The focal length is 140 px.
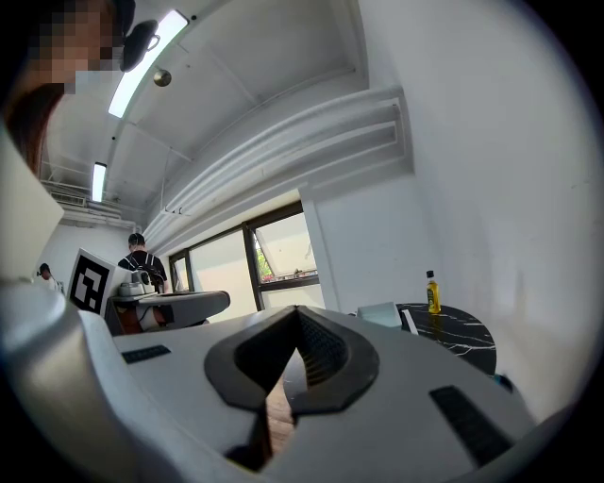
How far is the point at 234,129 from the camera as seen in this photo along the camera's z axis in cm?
173.4

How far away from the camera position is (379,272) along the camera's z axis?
1.072 meters

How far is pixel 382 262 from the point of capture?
3.503 feet

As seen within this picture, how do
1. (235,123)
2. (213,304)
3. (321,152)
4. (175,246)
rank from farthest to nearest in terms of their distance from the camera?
(175,246) → (235,123) → (321,152) → (213,304)

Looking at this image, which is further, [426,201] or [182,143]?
[182,143]

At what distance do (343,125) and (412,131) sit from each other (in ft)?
1.774

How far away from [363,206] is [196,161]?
2.765 metres

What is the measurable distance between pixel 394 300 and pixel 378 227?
24.79 inches

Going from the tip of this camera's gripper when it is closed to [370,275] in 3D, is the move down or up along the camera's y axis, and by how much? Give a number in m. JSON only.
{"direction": "down", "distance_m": 0.268}

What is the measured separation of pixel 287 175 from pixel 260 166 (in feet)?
1.064

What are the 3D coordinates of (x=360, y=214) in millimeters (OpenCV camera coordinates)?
(527, -201, 1162)

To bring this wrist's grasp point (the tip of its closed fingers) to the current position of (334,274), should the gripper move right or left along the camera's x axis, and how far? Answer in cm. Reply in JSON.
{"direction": "right", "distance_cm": 31.4}

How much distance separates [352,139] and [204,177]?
143.9cm

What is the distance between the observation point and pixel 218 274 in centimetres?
225.8

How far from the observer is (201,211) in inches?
71.92

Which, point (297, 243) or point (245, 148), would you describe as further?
point (297, 243)

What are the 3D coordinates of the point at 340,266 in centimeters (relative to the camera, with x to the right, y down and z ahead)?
(35.3, 25.3, 120.7)

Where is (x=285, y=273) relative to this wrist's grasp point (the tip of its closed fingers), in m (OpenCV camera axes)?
(-0.189, 0.425, 1.770)

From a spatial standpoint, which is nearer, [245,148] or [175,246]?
[245,148]

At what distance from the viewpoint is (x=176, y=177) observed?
2.290 metres

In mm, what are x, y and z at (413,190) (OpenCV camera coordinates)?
(971, -407, 987)

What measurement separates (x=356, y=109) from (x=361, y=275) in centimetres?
132.0

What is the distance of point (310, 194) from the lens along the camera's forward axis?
132.3cm

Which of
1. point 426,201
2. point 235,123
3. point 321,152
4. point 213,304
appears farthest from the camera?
point 235,123

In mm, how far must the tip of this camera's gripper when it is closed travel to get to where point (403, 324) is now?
559

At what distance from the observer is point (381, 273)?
1065 millimetres

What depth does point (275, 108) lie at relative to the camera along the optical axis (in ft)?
4.969
